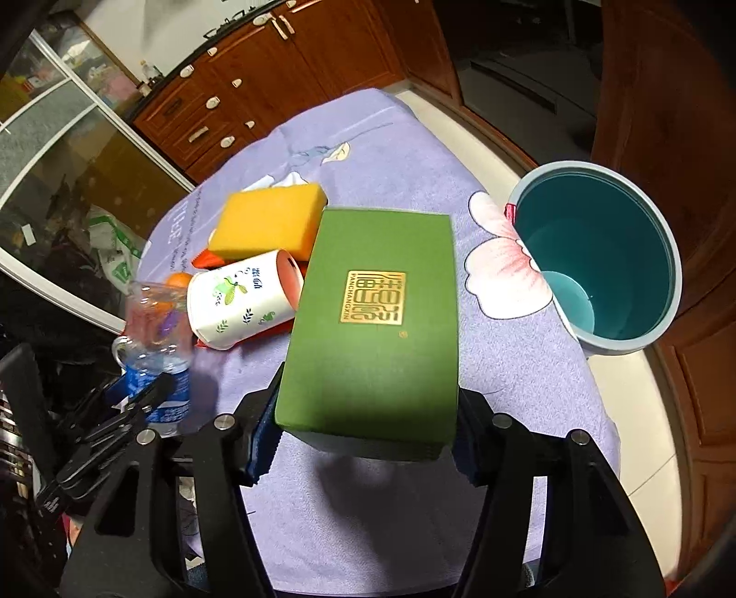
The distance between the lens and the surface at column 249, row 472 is 2.4 inches.
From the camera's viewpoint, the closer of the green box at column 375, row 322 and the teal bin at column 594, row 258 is the green box.
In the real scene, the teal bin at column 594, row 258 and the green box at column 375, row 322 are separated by 17.5 inches, point to point.
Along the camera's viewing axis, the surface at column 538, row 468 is 2.4 inches out.
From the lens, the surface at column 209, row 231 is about 14.5 inches away.
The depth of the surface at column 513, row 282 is 7.1 inches.
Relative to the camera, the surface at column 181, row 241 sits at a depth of 15.9 inches.
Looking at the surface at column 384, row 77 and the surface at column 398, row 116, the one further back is the surface at column 384, row 77.
